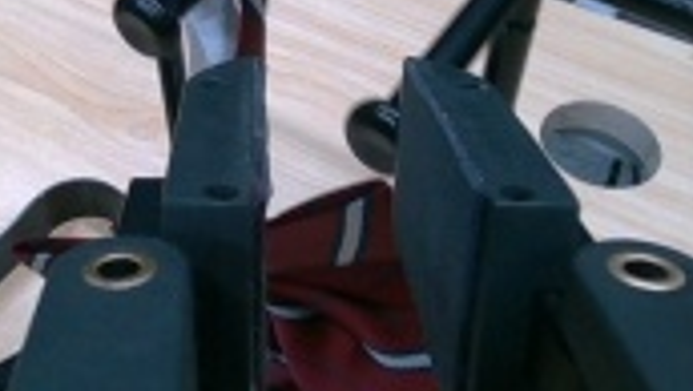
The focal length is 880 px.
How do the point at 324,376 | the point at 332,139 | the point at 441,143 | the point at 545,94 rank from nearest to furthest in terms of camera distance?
the point at 441,143, the point at 324,376, the point at 332,139, the point at 545,94

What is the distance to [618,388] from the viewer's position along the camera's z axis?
68 millimetres

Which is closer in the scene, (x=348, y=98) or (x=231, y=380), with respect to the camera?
(x=231, y=380)

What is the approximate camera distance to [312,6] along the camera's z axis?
0.423 m

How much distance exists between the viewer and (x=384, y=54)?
1.335 feet

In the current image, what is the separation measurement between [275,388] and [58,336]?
0.649ft

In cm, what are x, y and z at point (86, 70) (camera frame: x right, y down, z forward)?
(-11.9, -5.7, 38.6)

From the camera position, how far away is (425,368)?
226 millimetres

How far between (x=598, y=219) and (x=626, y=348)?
0.297 metres

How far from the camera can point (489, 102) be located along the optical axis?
0.324ft

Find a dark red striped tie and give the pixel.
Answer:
(356, 304)

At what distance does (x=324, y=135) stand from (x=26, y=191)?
0.125m

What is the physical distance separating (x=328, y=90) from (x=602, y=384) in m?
0.325

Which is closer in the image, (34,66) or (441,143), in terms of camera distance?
(441,143)

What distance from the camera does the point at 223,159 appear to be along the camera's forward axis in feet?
0.275

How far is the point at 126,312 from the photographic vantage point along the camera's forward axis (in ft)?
0.220

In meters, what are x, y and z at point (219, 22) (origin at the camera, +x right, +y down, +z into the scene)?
(-0.023, -0.031, 0.151)

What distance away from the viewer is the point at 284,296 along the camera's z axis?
221 millimetres
